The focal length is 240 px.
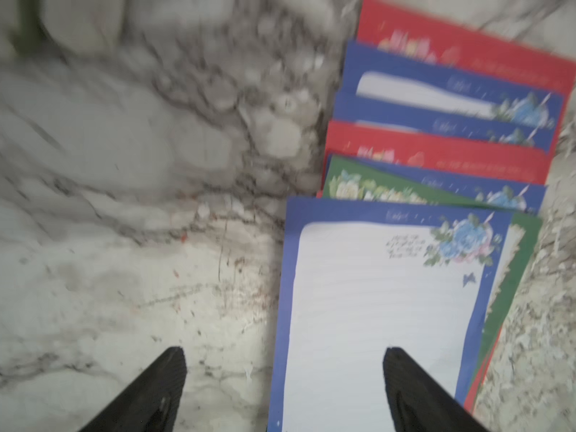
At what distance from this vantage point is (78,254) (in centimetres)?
12.8

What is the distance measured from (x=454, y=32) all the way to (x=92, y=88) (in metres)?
0.20

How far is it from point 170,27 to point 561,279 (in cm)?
34.1

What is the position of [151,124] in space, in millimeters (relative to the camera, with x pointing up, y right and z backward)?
(44, -71, -124)

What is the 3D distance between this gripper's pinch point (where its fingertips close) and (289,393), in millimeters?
103

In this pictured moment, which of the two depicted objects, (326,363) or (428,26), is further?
(326,363)

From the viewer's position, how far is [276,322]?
16.2cm

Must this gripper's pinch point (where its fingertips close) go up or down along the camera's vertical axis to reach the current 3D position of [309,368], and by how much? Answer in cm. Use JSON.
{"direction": "down", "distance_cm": 5.0}

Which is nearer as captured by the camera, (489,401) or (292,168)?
(292,168)

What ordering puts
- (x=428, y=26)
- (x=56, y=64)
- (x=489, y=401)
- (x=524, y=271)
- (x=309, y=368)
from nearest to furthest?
1. (x=56, y=64)
2. (x=428, y=26)
3. (x=309, y=368)
4. (x=524, y=271)
5. (x=489, y=401)

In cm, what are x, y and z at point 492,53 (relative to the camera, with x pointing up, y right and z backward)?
(9.6, 12.8, -15.8)

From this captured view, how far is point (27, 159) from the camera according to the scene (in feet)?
0.38

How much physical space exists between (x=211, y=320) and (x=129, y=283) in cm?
5.2

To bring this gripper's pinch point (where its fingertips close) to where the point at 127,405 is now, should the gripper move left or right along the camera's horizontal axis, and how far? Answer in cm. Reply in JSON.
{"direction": "left", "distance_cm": 4.1}

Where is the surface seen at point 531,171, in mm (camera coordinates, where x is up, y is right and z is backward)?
(29, 174, -178)

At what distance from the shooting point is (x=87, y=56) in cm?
11.3

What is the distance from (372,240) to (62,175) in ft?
0.58

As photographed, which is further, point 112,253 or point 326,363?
point 326,363

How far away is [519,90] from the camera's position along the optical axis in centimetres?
16.6

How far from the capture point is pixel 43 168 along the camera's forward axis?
118 mm

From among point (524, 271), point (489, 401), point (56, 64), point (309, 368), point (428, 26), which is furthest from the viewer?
point (489, 401)

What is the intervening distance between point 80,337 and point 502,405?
1.172 feet

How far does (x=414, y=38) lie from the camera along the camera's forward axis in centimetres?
14.5

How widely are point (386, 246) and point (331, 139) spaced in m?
0.08

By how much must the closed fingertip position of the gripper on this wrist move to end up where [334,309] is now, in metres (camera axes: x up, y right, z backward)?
(-0.008, 0.034, -0.071)

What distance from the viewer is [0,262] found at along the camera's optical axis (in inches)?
4.77

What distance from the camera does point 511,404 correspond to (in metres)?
0.24
